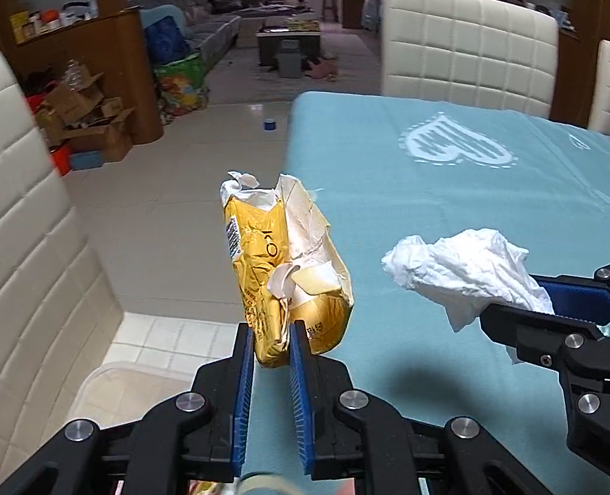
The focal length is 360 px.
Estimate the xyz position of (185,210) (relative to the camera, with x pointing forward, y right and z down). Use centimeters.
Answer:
(154.0, -53.0, -16.5)

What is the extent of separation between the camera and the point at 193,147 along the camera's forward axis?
77.31 inches

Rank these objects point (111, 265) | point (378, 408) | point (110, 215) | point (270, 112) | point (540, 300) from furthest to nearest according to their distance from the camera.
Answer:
1. point (270, 112)
2. point (110, 215)
3. point (111, 265)
4. point (540, 300)
5. point (378, 408)

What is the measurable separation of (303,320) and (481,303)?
72 millimetres

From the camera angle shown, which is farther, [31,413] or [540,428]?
[31,413]

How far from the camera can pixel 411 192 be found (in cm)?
34.3

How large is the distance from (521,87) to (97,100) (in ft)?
6.76

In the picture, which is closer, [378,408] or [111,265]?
[378,408]

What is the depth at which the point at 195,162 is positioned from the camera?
1834mm

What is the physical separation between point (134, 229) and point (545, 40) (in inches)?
62.11

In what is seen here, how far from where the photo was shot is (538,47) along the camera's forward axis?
537 mm

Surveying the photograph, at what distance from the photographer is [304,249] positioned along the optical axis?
0.13 metres

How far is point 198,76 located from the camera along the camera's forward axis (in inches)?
90.01

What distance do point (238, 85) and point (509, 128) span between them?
268.9 centimetres

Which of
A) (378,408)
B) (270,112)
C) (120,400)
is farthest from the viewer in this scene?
(270,112)

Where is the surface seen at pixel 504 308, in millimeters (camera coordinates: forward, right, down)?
(124, 78, 24)

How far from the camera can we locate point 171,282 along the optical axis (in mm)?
1243

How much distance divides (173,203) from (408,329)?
5.015 feet

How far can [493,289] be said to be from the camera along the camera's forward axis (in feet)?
0.41

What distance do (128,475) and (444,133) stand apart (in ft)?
1.62

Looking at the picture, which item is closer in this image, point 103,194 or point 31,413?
point 31,413

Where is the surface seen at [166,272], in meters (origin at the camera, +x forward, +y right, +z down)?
(1.277, -0.514, 0.094)

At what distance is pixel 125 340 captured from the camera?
0.56 m
